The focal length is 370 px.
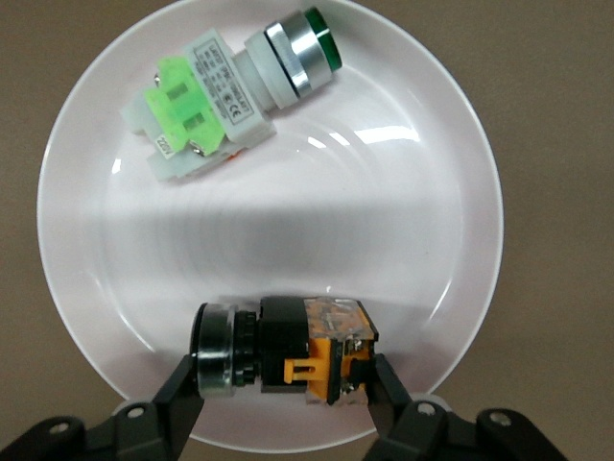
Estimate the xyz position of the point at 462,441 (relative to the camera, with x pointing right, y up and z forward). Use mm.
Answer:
(42, -57, 101)

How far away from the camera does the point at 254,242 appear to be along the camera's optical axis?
0.542ft

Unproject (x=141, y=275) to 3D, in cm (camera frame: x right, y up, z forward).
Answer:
(-7.7, -2.0, 16.9)

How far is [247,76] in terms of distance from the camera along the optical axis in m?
0.13

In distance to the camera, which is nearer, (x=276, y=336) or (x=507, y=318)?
(x=276, y=336)

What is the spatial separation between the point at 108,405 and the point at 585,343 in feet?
0.73

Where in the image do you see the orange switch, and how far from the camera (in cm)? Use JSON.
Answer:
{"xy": [285, 350], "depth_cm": 13.3}

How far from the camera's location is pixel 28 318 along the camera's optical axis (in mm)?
177

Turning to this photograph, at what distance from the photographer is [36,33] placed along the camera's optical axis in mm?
157

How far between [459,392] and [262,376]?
3.71 inches

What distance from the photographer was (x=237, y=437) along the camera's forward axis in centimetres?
15.9

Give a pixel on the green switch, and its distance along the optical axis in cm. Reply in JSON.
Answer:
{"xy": [230, 90], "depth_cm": 12.9}

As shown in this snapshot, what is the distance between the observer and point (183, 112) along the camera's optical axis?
0.431 feet

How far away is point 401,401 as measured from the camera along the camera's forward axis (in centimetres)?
11.4

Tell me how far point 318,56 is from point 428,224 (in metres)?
0.08

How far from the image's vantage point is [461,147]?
14.3 cm

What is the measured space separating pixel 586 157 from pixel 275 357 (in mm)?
147

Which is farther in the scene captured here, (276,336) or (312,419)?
(312,419)

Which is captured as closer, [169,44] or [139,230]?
[169,44]
